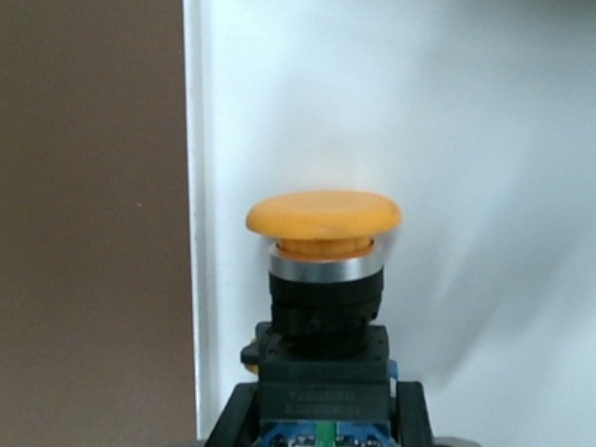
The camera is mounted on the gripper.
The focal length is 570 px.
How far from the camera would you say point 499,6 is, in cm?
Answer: Point 499,6 sits about 14.3 centimeters away.
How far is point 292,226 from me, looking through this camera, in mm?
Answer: The depth is 133 millimeters.
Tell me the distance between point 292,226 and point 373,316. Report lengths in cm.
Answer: Looks like 3.2 centimeters.
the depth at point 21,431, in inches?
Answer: That's 9.9 inches.
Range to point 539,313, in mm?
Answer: 164 millimeters or so.
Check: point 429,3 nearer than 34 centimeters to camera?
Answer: yep
